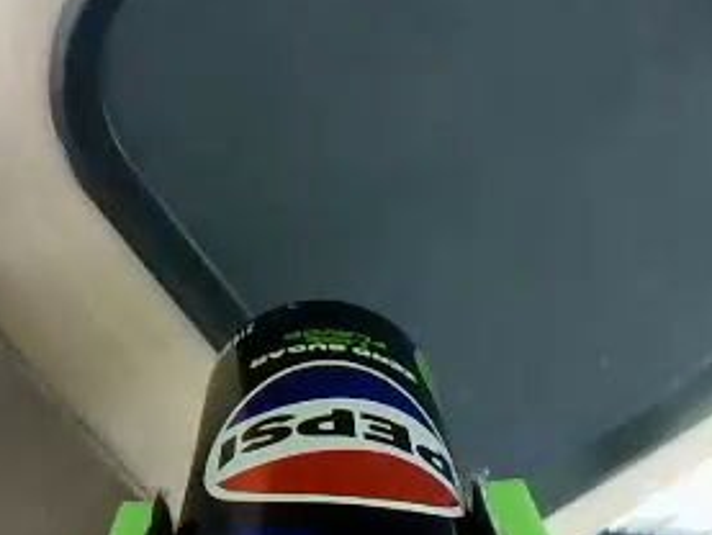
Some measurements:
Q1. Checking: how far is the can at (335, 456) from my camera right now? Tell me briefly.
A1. Looks like 136 mm.

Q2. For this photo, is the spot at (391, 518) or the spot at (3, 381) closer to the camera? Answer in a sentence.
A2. The spot at (391, 518) is closer to the camera.

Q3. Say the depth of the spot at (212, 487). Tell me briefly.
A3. Maybe 140 mm.

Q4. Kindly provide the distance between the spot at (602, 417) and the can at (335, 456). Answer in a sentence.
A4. My estimate is 244 mm.

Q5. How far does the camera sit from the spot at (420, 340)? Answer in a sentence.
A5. The camera is 329 mm from the spot at (420, 340).

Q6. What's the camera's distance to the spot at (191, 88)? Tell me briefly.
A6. 280 mm or so.

